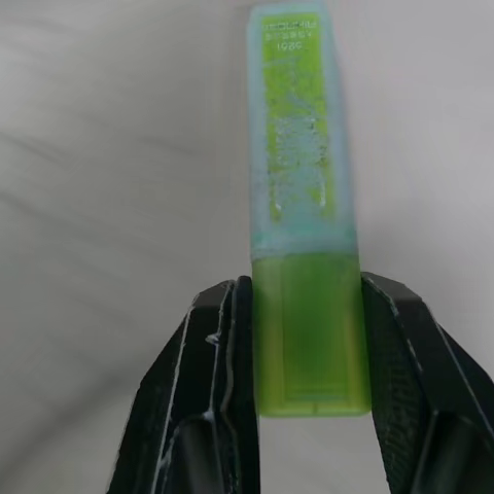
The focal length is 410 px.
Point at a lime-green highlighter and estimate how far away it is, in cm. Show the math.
Location: (298, 155)
Edges: (251, 214), (352, 206)
Size in the image = √((352 − 251)² + (214 − 206)²) = 101 px
Physical size ≈ 2.3 cm
Distance from the camera = focal length × physical size / size in the image = 410 × 2.3 / 101 = 9.3 cm
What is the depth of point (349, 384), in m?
0.08
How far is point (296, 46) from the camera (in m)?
0.11
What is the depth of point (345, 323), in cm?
8.5
